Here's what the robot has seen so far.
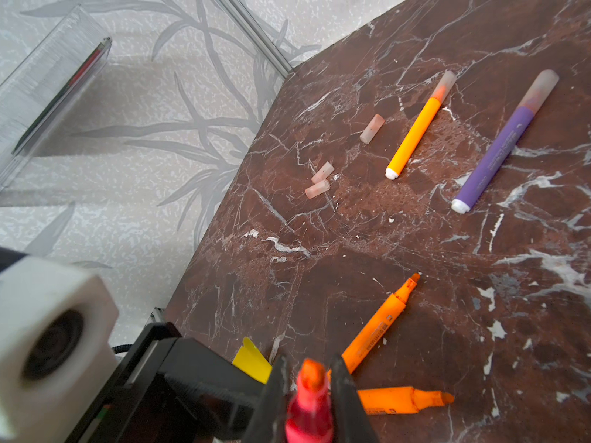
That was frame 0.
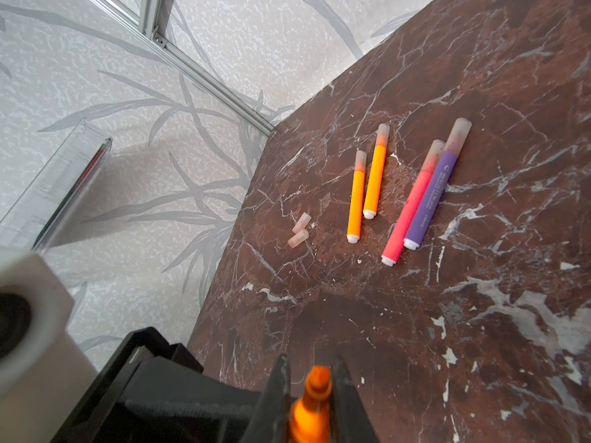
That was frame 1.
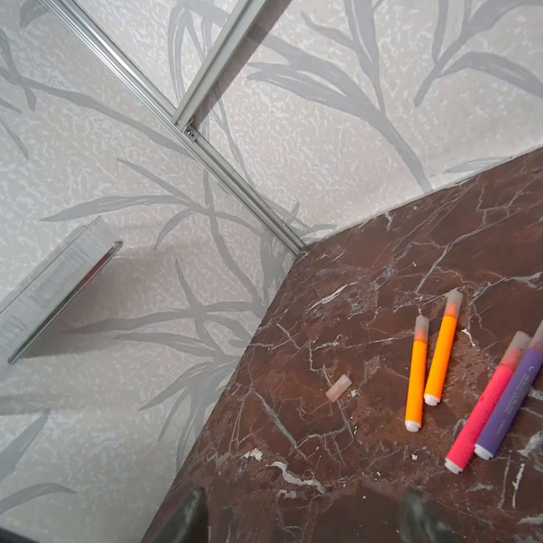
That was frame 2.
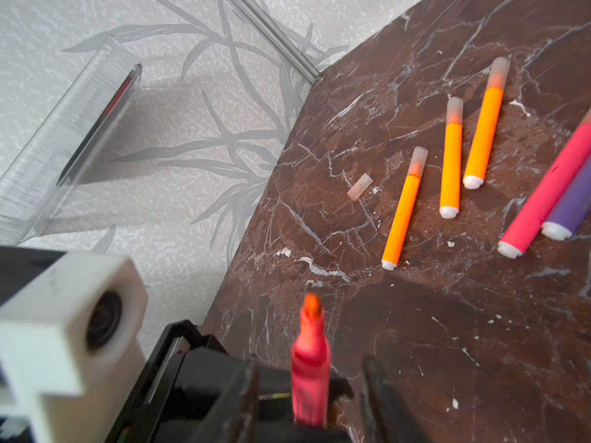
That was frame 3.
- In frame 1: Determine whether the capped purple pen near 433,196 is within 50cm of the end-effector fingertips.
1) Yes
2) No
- 1
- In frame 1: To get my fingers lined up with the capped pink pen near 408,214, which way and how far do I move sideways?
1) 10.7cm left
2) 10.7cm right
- 2
